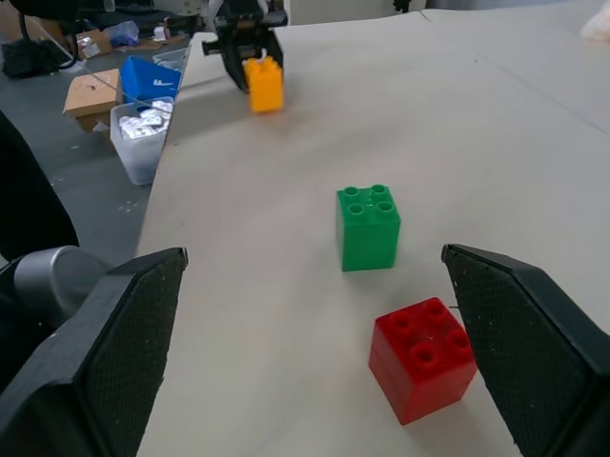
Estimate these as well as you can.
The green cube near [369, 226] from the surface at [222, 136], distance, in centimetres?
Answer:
approx. 21.4 cm
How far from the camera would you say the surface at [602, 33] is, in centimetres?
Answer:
approx. 51.6 cm
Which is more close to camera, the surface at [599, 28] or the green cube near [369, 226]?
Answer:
the green cube near [369, 226]
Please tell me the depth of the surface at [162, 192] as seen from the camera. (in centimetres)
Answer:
approx. 29.8 cm
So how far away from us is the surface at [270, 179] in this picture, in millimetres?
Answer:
approx. 301 mm
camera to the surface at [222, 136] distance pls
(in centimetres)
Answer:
approx. 36.2 cm
